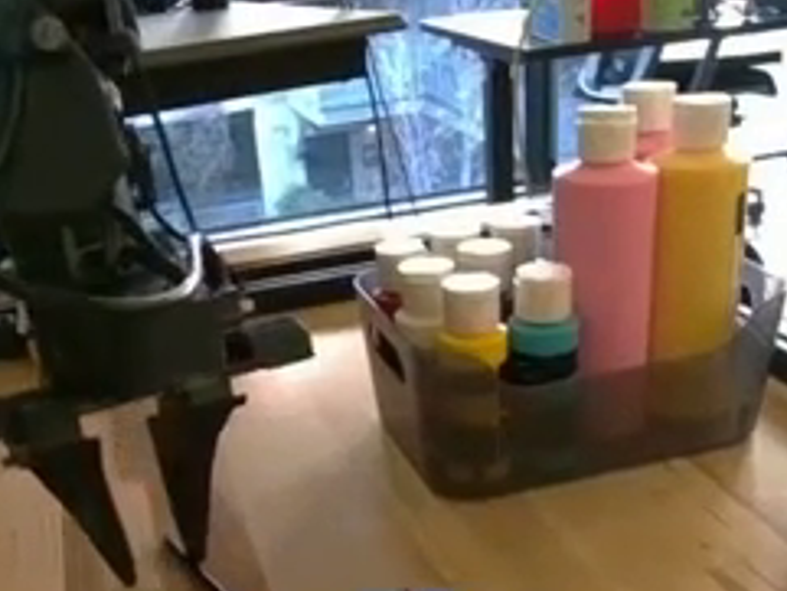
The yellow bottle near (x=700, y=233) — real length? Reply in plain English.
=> Roughly 124 mm at its longest.
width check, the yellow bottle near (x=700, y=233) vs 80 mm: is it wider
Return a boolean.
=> False
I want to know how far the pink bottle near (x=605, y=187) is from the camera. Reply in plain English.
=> Approximately 492 mm.
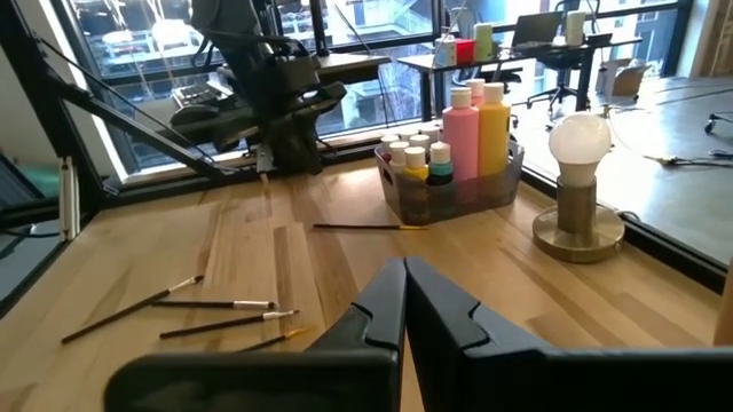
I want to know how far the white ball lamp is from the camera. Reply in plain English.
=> Approximately 420 mm.
